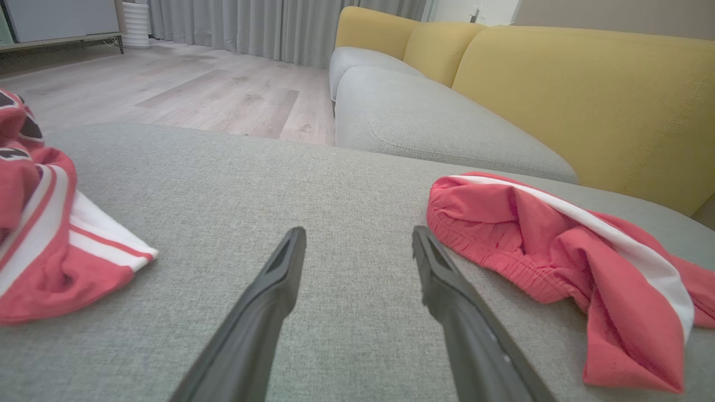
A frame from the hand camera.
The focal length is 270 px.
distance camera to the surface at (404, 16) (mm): 3095
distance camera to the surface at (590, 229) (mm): 196
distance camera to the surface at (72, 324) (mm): 124
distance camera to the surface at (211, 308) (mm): 144
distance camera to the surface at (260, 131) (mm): 1322
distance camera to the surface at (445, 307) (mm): 79
